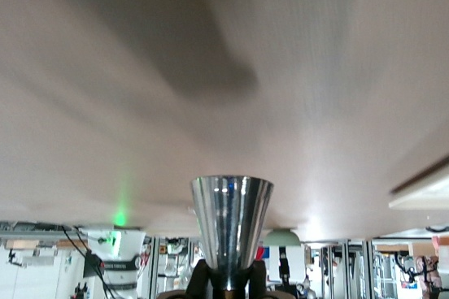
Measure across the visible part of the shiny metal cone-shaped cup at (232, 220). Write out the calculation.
Actual span ≈ 5.1 cm
Endpoints: (232, 176), (232, 288)
Span in the image = 288 − 176 = 112 px
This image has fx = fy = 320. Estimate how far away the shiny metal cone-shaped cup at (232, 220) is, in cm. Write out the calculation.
Distance from the camera = focal length × actual span / span in the image = 320 × 5.1 / 112 = 14.6 cm
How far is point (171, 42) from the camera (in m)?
0.11
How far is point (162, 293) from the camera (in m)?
0.13
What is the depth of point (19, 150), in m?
0.24
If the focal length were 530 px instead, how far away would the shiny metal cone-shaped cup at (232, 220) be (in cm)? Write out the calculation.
Distance from the camera = focal length × actual span / span in the image = 530 × 5.1 / 112 = 24.1 cm
